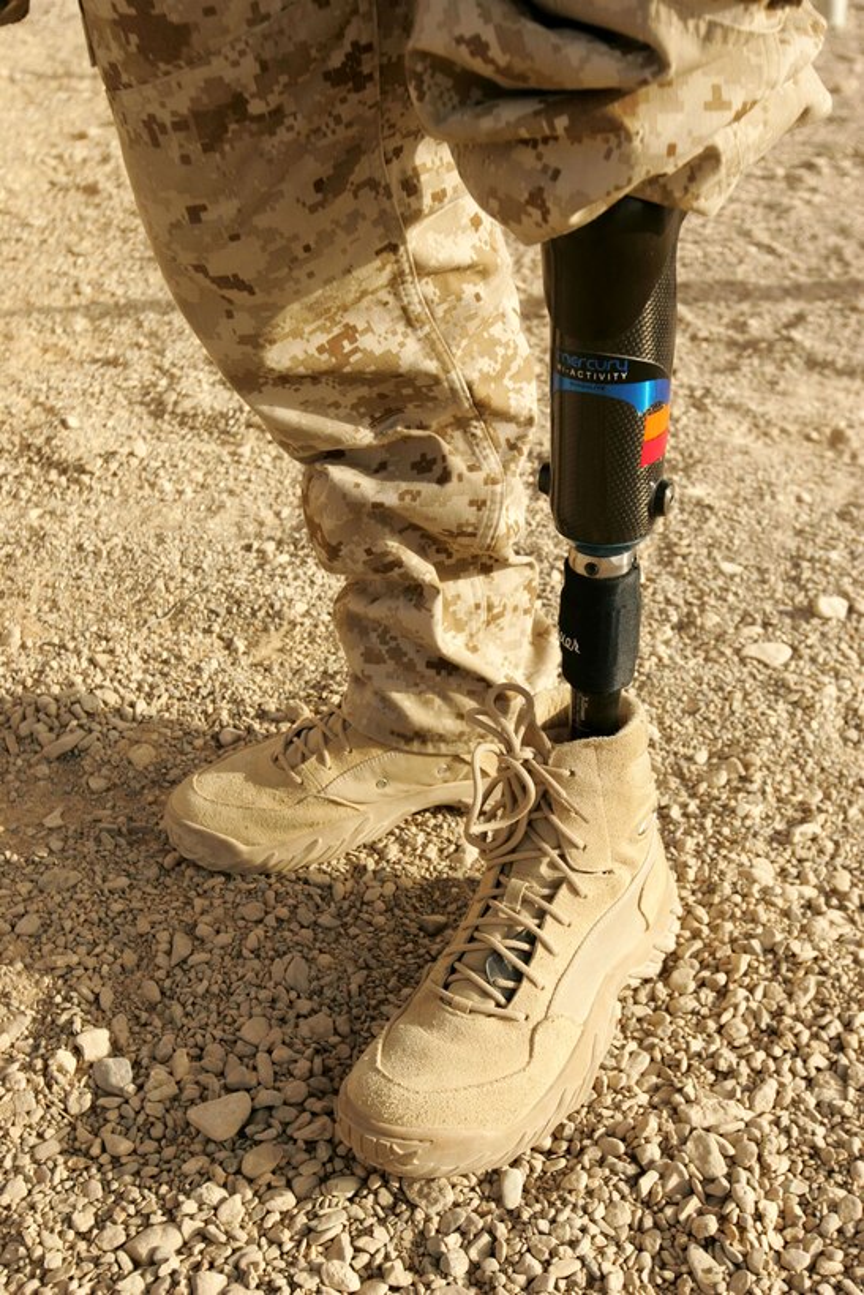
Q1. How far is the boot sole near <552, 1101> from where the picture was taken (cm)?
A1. 106.7

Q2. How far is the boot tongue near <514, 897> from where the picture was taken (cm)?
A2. 109.9

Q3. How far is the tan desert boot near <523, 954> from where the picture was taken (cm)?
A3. 109.2

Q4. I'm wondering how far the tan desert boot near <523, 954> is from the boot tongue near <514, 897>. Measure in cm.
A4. 3.0

